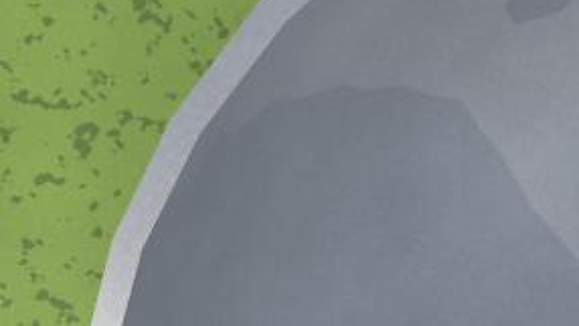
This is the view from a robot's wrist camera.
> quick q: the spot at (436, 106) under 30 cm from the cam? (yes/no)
Yes
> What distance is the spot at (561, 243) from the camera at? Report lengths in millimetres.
It's 151 mm away.
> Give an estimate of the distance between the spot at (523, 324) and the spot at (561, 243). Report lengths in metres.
Roughly 0.017 m in a straight line.
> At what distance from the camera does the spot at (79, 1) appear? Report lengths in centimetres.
Depth: 14.3 cm.
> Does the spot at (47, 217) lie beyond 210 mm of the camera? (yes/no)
No
